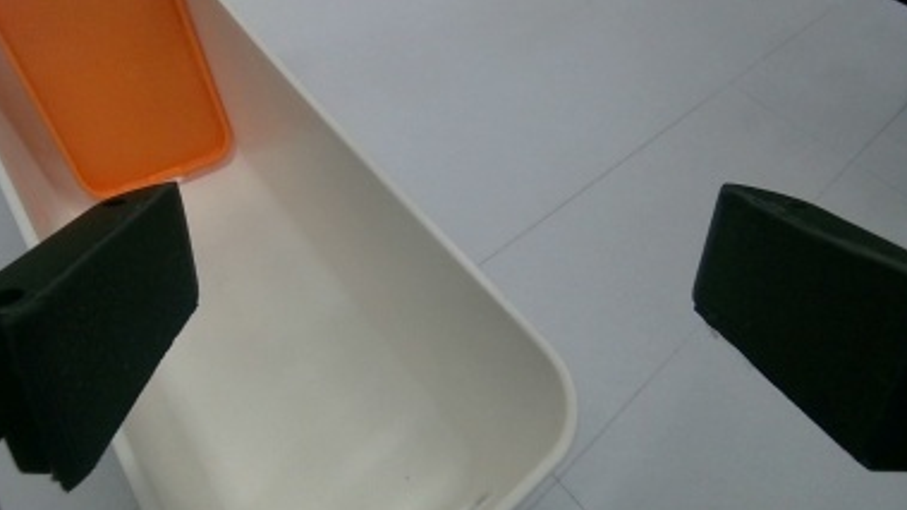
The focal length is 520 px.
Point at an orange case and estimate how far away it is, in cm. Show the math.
Position in the image: (84, 15)
Endpoints: (30, 92), (182, 2)
Apparent size = √((182 - 30)² + (92 - 2)²) = 177 px
True size ≈ 7.7 cm
Depth = focal length · true size / apparent size = 520 · 7.7 / 177 = 22.6 cm
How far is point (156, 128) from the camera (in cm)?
25.4
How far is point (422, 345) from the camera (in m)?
0.197
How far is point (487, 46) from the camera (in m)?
0.363
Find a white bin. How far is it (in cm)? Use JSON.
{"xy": [357, 408], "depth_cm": 21.2}
